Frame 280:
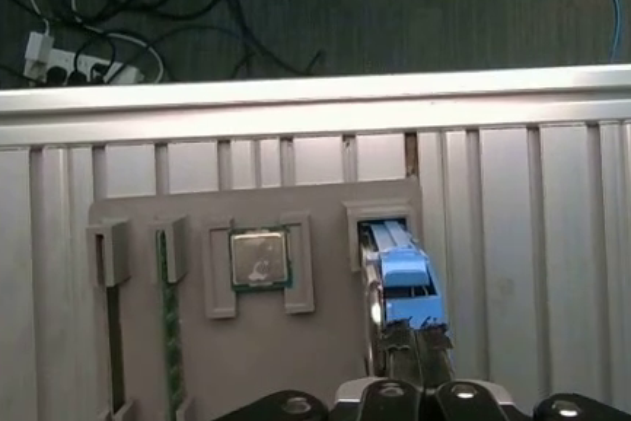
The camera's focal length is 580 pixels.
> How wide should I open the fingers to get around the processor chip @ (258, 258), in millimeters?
34 millimeters
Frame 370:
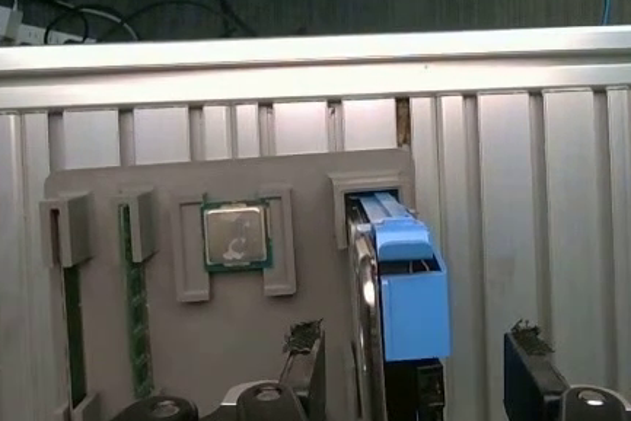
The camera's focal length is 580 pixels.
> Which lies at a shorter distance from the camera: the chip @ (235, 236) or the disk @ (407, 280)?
the disk
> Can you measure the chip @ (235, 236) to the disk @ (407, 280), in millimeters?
157 millimeters
